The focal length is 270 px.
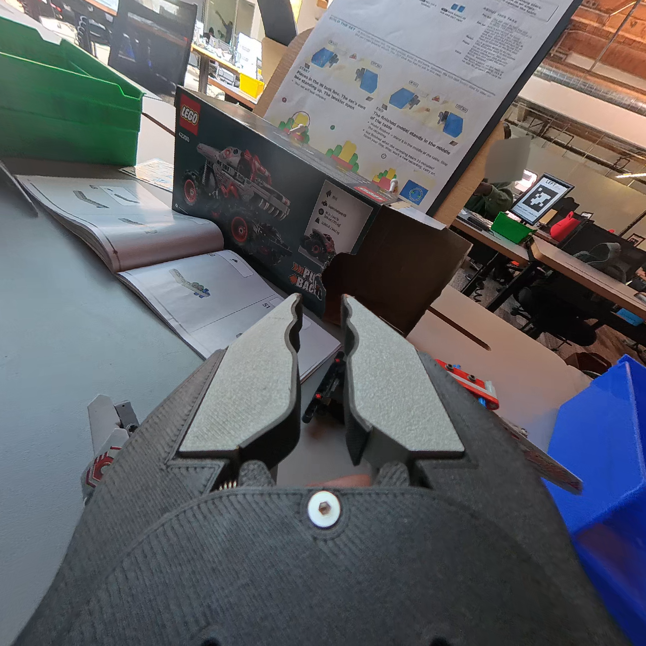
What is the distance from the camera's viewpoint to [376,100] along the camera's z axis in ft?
1.23

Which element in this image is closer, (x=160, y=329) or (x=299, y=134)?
(x=160, y=329)

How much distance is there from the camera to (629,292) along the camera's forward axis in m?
1.51

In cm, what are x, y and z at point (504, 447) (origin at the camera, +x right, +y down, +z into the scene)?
(4.3, 3.0, 6.5)

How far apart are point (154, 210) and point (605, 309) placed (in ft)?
7.32

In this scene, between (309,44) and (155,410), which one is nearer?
(155,410)

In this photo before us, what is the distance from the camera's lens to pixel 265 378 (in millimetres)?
83

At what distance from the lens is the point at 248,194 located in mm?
300

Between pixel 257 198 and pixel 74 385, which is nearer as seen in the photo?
pixel 74 385

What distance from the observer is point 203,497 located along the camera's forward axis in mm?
52

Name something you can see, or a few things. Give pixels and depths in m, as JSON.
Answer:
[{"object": "printed instruction board", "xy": [402, 87], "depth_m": 0.370}, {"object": "grey-and-red panel", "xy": [101, 444], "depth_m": 0.136}, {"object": "green bin", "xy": [63, 105], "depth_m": 0.319}, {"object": "open instruction booklet", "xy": [195, 279], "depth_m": 0.278}, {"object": "blue bin", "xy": [608, 472], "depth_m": 0.186}]

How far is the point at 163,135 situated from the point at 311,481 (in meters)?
0.73

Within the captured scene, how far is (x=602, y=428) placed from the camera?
24.2 cm

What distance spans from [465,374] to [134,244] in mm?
309

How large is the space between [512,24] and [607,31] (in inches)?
272.97

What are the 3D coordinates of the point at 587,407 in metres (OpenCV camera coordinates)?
(0.300, 0.096, 0.307)

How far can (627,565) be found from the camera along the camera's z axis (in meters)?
0.23

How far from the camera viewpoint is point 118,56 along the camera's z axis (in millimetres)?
1322
